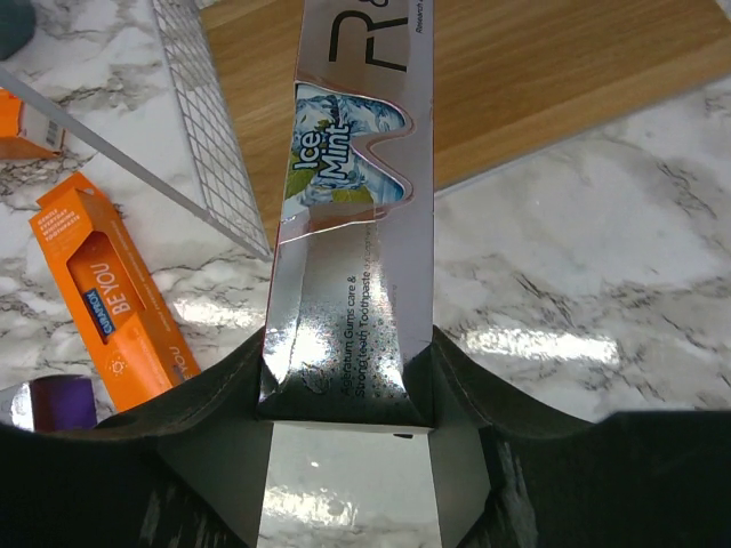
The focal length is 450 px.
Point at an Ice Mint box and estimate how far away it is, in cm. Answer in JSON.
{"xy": [348, 316], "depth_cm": 12.2}
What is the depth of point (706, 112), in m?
0.25
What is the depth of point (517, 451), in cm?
5.0
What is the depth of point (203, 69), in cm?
31.7
